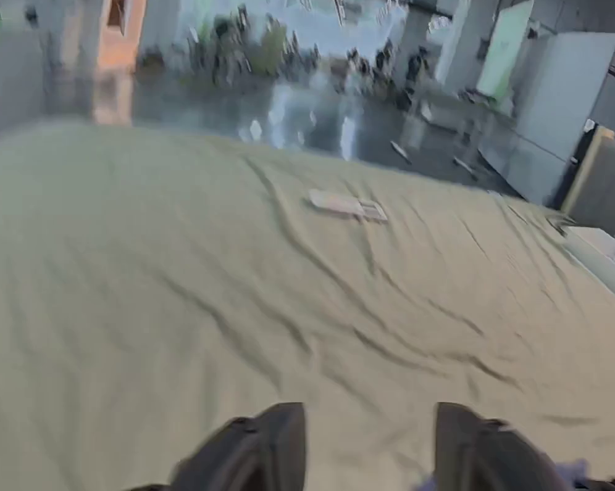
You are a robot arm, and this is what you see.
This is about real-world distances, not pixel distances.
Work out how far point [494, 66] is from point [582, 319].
4.27 m
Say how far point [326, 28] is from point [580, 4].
5.01 m
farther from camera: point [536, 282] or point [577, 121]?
Point [577, 121]
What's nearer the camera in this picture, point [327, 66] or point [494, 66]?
Point [494, 66]
